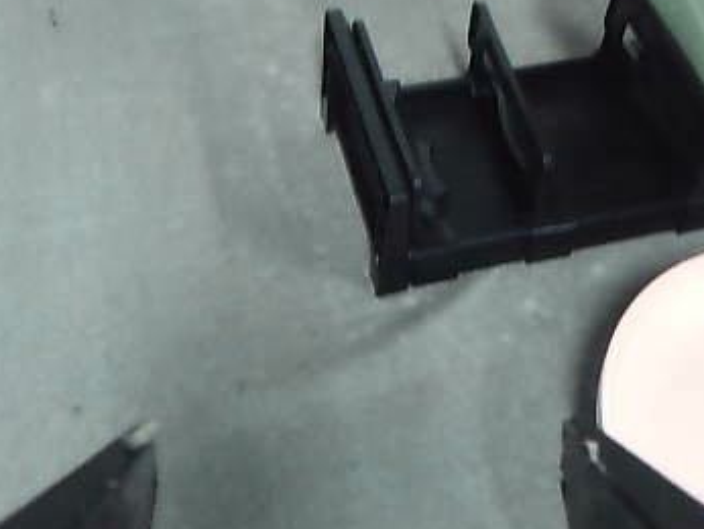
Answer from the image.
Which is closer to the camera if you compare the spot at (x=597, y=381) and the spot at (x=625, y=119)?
the spot at (x=597, y=381)
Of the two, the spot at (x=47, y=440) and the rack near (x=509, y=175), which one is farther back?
the rack near (x=509, y=175)
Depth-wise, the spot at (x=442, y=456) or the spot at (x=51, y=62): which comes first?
the spot at (x=442, y=456)
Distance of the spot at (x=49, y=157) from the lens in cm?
~48.8cm
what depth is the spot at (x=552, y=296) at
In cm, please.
~45.7cm
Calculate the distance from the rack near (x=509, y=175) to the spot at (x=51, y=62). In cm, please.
~26.5cm
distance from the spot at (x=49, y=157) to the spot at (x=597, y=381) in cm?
~30.0cm
